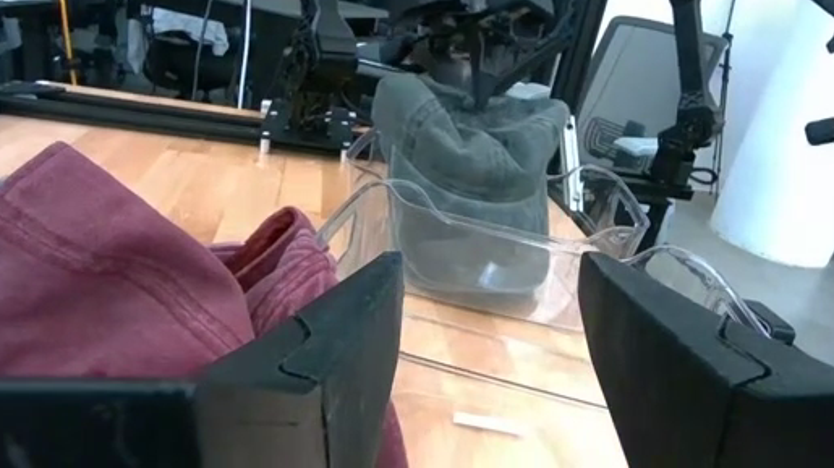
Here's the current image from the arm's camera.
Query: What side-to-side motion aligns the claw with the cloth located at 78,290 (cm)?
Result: 15.7 centimeters to the left
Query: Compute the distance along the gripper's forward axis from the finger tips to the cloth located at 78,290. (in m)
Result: Around 0.081 meters
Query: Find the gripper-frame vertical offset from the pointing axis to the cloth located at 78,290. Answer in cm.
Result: 5.5 centimeters down
